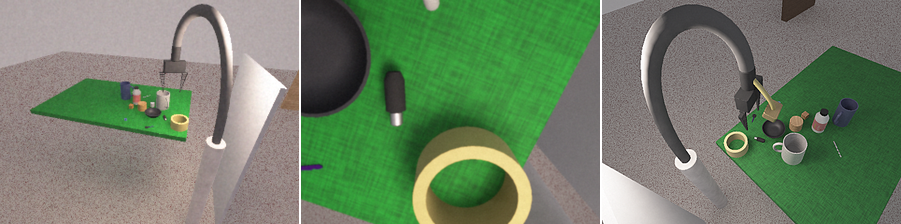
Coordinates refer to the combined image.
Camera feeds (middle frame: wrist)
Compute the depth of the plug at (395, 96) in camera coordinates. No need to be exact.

251 mm

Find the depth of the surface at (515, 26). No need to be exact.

259 mm

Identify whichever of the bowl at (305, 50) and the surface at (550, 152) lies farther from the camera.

the surface at (550, 152)

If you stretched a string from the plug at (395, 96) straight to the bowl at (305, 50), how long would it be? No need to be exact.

87 mm

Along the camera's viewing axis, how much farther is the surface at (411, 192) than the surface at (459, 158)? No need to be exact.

60 mm

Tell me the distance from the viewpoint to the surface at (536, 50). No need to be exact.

265 mm

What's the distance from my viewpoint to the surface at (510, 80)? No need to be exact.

271 mm

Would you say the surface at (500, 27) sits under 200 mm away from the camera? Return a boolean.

false

